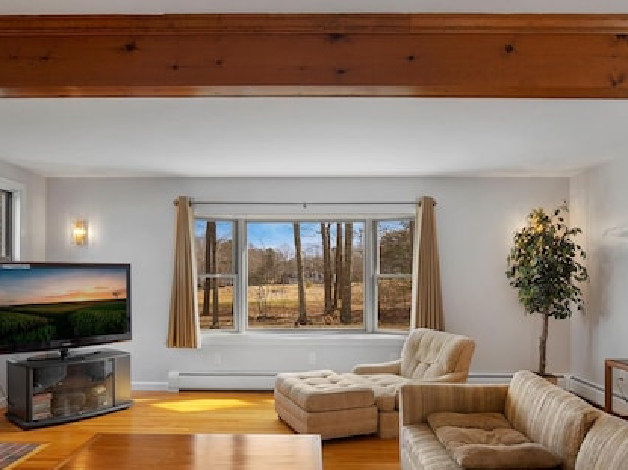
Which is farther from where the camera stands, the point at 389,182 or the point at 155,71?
the point at 389,182

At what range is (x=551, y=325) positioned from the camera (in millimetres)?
6116

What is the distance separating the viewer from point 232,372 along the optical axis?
6077 mm

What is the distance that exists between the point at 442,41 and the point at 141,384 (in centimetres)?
500

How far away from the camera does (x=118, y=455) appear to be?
2.79 metres

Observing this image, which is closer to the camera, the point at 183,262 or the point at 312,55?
the point at 312,55

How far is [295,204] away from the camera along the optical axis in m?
6.21

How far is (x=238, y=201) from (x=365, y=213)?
140cm

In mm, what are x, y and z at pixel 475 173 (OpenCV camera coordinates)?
(1677, -636, 5987)

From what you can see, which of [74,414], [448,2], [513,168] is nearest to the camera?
[448,2]

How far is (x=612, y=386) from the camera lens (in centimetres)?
484

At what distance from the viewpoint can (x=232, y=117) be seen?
391 cm

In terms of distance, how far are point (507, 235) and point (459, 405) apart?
3.12m

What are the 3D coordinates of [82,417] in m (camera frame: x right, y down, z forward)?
(-2.04, 1.61, 4.85)

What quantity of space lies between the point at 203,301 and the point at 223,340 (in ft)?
1.70

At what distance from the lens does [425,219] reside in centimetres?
607

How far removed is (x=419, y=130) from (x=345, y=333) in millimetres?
2831

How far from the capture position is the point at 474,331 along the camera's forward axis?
20.1 feet

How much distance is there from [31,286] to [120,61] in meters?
3.16

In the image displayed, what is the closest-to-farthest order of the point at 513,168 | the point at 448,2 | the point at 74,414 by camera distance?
the point at 448,2
the point at 74,414
the point at 513,168

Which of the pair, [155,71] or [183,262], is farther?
[183,262]

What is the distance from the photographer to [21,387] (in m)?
4.68

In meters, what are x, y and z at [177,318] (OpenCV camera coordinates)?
(-1.44, 0.88, 5.92)
